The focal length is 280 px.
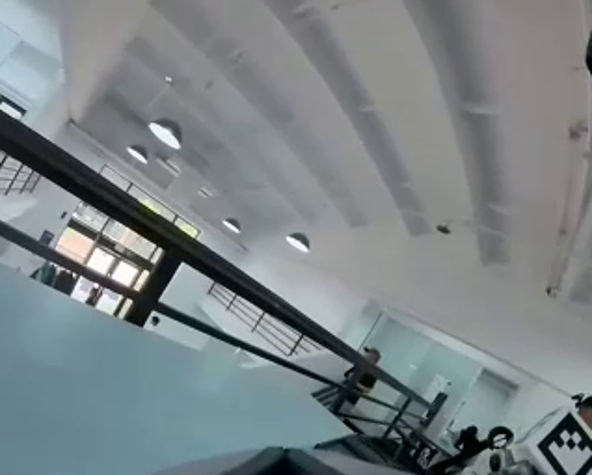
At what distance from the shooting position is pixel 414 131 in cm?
343.9

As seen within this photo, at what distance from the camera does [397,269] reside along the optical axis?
16.945 ft

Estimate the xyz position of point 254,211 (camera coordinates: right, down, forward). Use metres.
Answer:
(-1.002, -0.646, 6.921)

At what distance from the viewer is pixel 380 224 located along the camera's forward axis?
229.64 inches

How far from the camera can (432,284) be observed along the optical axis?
15.270 ft

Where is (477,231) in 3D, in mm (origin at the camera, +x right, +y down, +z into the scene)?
(2575, -193, 3747)

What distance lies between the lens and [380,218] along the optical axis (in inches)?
226.24

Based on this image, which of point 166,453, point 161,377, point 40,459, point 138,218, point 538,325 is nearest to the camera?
point 40,459

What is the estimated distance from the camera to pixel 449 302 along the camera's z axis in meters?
4.312

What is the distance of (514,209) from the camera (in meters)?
3.141

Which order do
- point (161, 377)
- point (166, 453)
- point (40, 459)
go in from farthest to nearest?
point (161, 377) → point (166, 453) → point (40, 459)

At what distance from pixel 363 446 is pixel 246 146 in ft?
17.909

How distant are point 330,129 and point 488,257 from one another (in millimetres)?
3184

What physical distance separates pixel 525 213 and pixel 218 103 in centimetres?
476.6

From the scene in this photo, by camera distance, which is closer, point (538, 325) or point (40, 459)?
point (40, 459)

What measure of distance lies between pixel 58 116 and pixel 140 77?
1.635m

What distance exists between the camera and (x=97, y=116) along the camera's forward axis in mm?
5146

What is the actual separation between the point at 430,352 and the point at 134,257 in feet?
24.365

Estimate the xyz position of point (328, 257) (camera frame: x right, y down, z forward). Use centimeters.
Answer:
(69.9, 42.4, 606.9)

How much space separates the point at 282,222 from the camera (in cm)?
685.5

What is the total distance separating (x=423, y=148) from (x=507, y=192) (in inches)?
45.39

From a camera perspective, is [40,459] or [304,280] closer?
[40,459]

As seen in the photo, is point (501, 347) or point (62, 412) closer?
point (62, 412)
